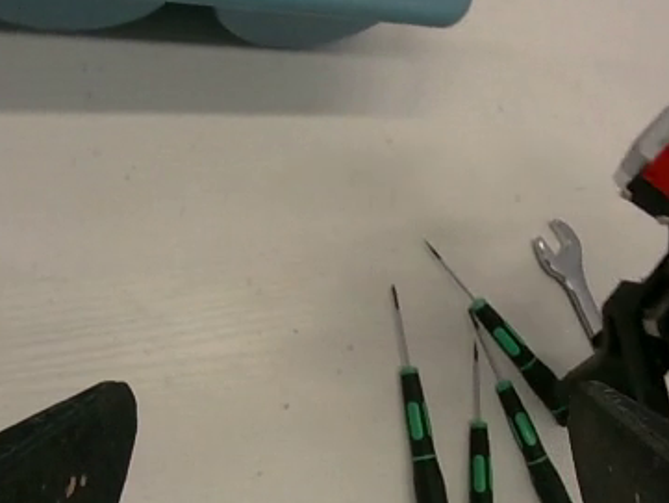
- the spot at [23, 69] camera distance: 14 inches
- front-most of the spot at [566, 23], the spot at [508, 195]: The spot at [508, 195]
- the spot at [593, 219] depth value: 20 inches
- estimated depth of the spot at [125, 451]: 6 inches
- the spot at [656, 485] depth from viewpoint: 4 inches
